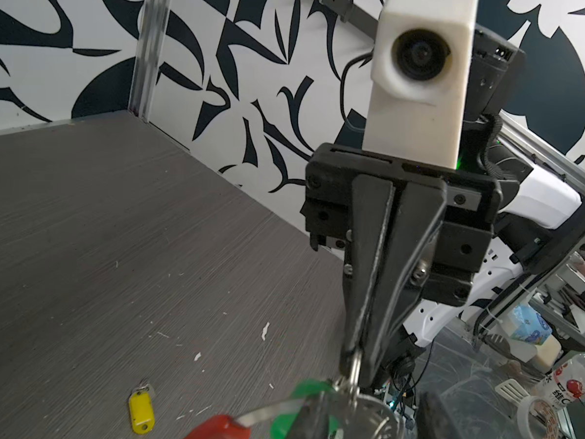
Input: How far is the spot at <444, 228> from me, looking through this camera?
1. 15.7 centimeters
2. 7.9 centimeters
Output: 1
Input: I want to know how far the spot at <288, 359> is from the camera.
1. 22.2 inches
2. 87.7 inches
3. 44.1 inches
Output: 1
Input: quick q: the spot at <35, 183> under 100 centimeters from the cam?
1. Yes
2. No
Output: 1
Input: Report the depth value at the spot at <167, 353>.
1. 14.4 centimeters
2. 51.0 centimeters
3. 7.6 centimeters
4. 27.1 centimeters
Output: 2
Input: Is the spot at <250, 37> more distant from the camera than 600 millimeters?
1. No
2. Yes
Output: 2
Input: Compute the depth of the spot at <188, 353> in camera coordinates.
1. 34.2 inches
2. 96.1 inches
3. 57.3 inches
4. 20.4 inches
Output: 4
